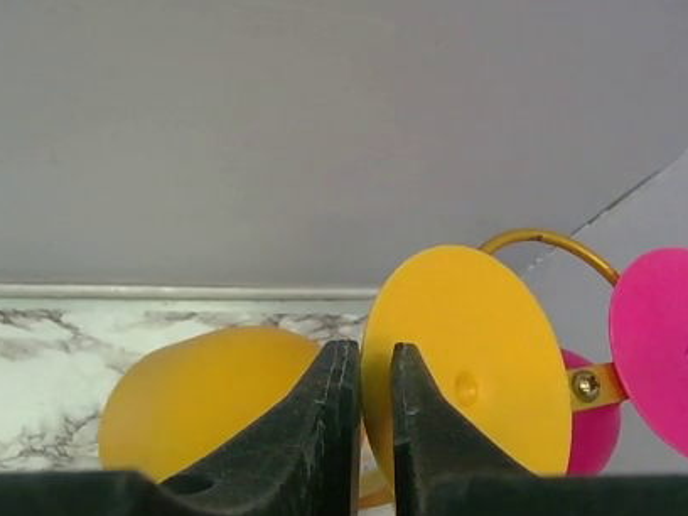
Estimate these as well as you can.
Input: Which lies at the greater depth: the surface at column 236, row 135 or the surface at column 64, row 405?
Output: The surface at column 64, row 405.
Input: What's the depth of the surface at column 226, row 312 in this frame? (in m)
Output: ~0.524 metres.
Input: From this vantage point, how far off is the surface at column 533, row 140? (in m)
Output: ~0.397 metres.
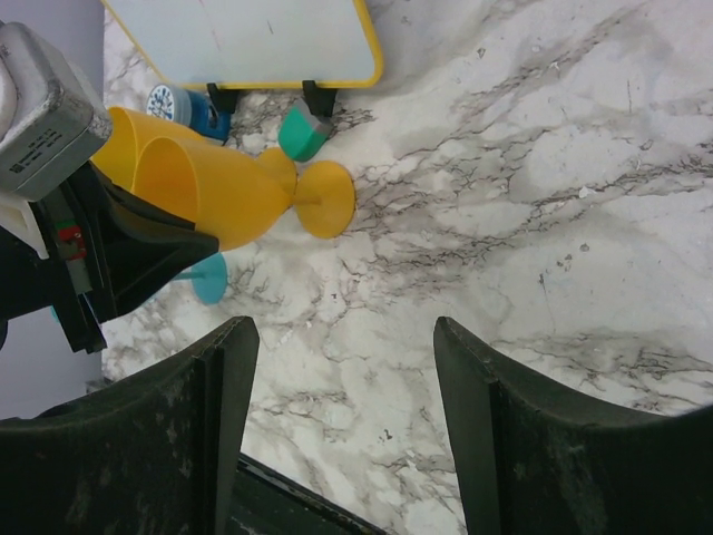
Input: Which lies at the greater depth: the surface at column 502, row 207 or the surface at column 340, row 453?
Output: The surface at column 340, row 453.
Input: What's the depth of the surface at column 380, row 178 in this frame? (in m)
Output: ~0.391 metres.
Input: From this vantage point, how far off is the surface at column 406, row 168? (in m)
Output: ~0.375 metres.
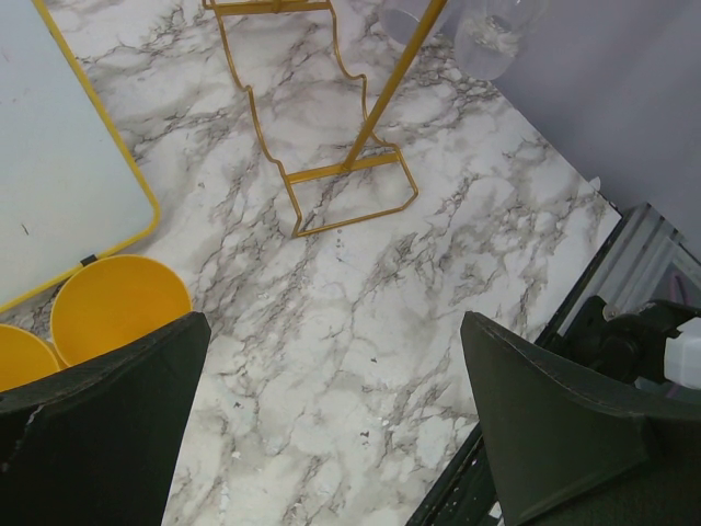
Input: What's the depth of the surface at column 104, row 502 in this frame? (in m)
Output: ~0.088 metres.
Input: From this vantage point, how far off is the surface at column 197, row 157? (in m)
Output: ~0.496 metres.
